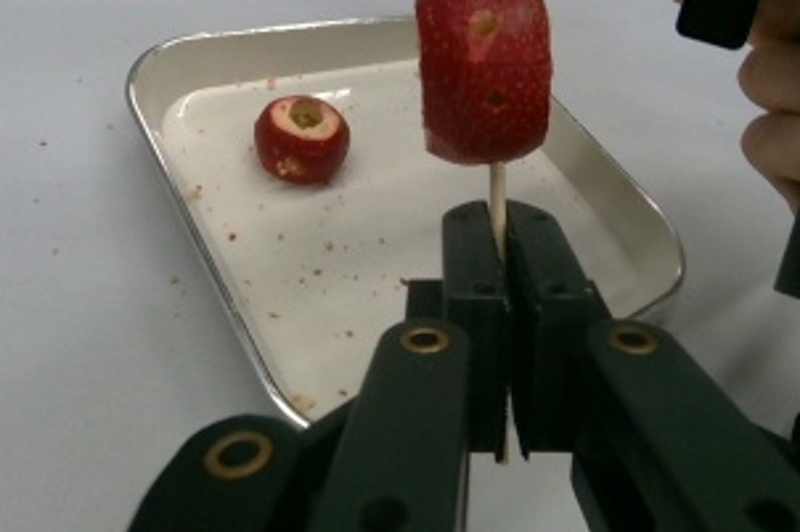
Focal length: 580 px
Input: Which way should the shallow square metal tray near <613, 191> be pushed to move it toward the middle of the photo, left or right?
Output: left
Input: Reading the photo right to left like a line of Arabic text, do you come to the shallow square metal tray near <613, 191> after or before the photo's centre?
Output: before
